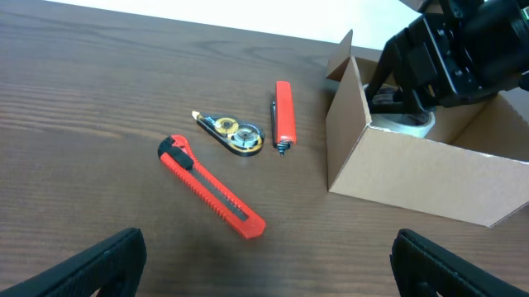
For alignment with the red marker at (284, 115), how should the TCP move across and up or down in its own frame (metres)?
right 0.021 m; down 0.034 m
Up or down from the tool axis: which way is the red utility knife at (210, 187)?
down
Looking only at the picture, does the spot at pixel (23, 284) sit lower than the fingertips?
yes
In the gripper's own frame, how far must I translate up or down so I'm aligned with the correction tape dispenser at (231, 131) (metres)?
down 0.050 m
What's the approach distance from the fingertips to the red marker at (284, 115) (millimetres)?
236 mm
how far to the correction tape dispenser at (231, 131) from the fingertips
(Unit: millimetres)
235 mm
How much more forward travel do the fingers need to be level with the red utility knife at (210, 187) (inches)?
5.8 in
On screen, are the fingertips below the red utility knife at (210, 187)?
yes
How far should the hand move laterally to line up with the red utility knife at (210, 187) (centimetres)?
left 5.5 cm
